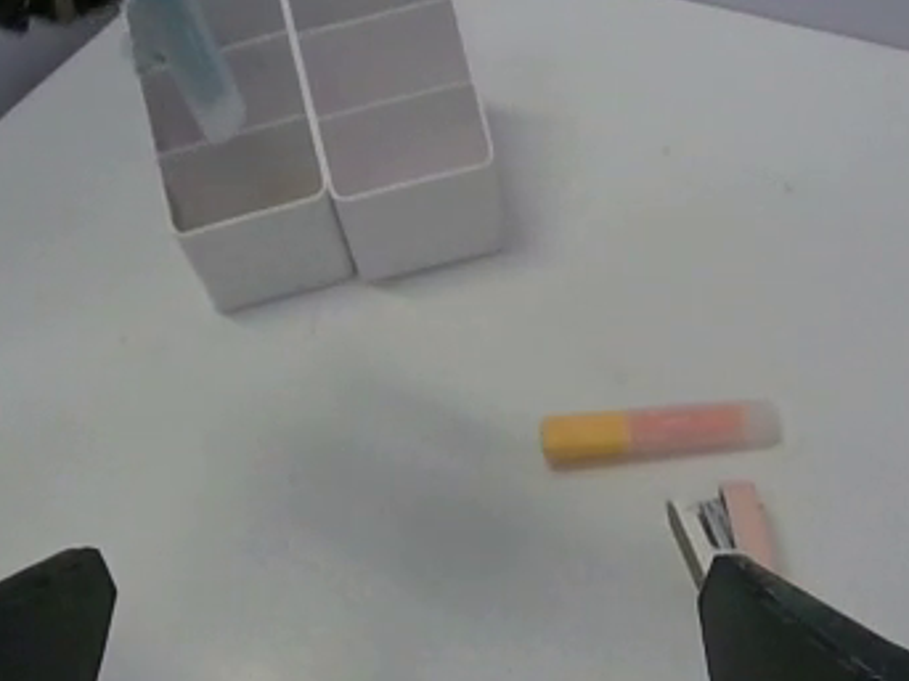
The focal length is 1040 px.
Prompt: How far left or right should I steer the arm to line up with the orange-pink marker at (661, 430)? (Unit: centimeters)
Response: Right: 11.6 centimeters

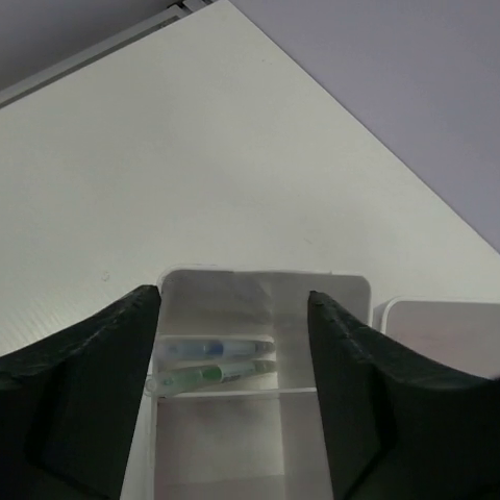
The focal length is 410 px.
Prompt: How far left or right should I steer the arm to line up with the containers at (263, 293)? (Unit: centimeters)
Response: Right: 1.3 centimeters

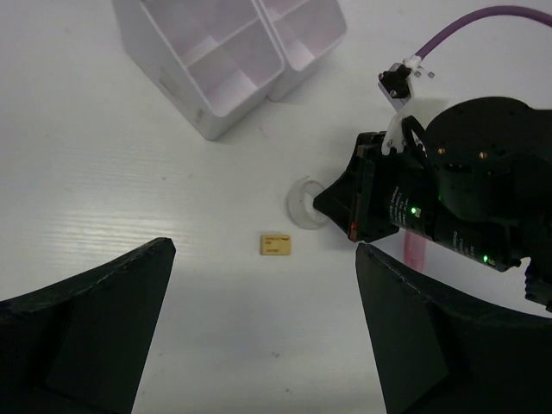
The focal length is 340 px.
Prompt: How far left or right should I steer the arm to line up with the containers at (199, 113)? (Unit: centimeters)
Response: Left: 6.9 centimeters

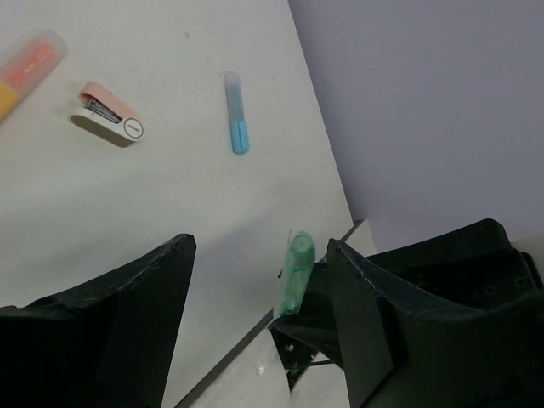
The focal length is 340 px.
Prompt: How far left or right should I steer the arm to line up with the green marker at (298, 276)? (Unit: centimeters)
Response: Right: 1.9 centimeters

